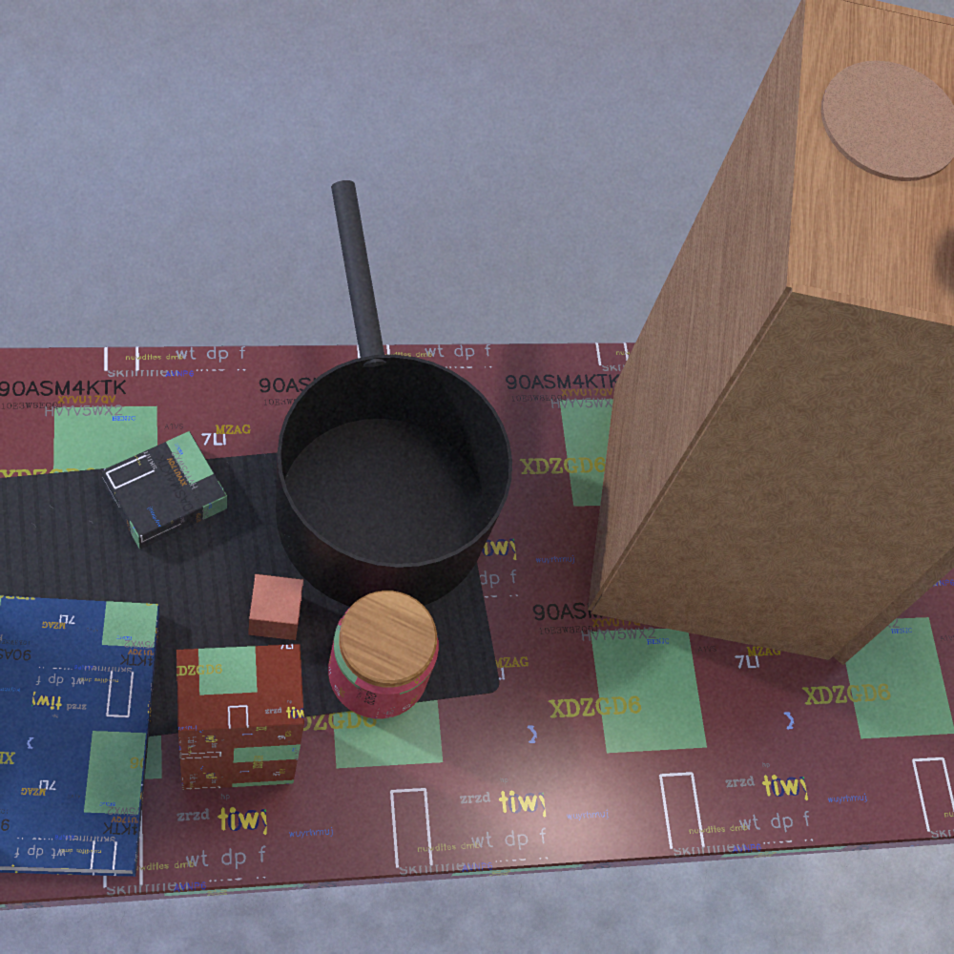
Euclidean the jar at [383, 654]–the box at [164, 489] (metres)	0.26
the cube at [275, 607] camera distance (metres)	1.33
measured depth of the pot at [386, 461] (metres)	1.45
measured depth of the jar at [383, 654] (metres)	1.27
